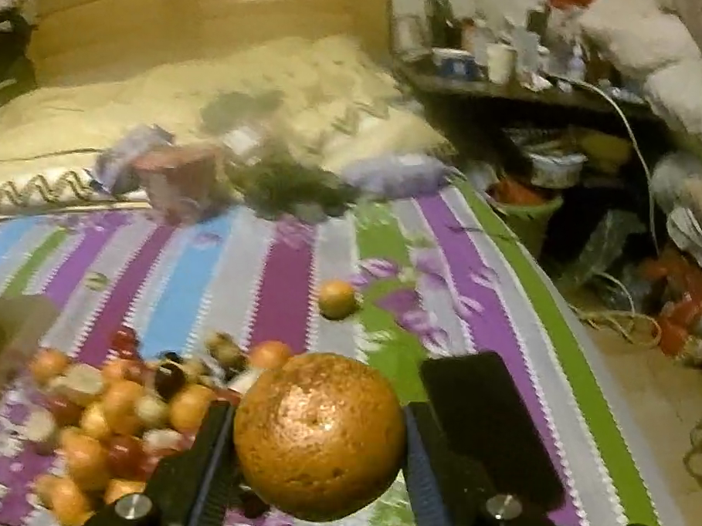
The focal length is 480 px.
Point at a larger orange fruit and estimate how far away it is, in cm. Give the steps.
Position in the image: (320, 424)
Edge pixels: (241, 465), (399, 407)
Span in the image = √((399 − 241)² + (465 − 407)²) = 168 px
Actual span ≈ 3.9 cm
Distance from the camera = focal length × actual span ÷ span in the image = 480 × 3.9 ÷ 168 = 11.1 cm
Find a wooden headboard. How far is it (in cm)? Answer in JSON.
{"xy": [127, 20], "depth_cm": 148.6}
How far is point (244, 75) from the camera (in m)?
1.225
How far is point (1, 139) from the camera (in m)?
1.009
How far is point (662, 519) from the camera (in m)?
0.247
